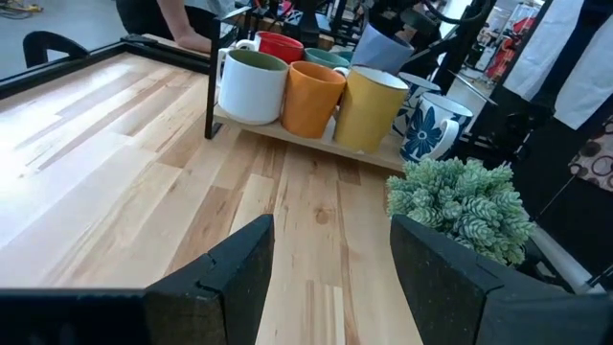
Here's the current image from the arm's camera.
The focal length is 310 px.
Query: Gripper yanks the blue-grey mug at <442, 118> sideways, camera view: which way does it go, right or left? Format: JSON
Result: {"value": "left"}
Query: Scanning the photo from the right edge inward, does the orange mug at <313, 84> show up later than the blue-grey mug at <442, 118>? Format: JSON
Result: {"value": "yes"}
